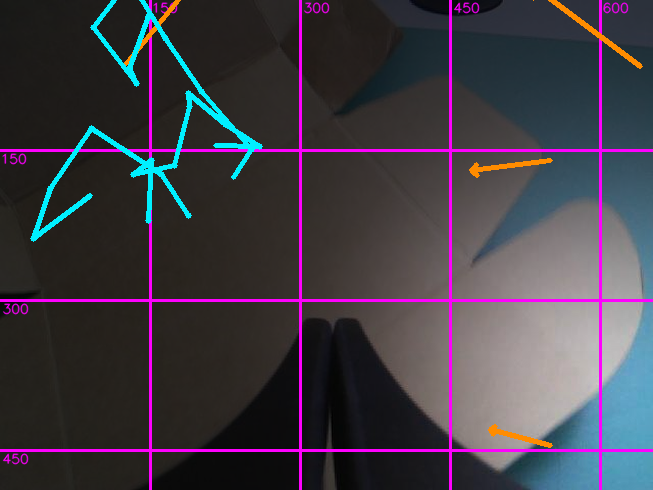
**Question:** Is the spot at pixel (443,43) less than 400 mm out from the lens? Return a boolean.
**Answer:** false

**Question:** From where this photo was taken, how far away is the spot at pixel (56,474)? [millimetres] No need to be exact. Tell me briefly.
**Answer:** Estimated at 299 mm.

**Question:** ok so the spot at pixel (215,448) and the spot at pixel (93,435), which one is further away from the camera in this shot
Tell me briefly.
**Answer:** That would be the spot at pixel (93,435).

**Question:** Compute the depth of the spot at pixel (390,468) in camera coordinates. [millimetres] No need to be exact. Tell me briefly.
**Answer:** About 64 mm from the camera.

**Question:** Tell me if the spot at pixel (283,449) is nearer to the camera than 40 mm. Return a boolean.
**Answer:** false

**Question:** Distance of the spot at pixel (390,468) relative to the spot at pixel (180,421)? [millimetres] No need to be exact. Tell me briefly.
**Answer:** Somewhere around 284 mm.

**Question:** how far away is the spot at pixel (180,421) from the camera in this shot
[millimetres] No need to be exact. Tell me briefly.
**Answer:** Close to 314 mm.

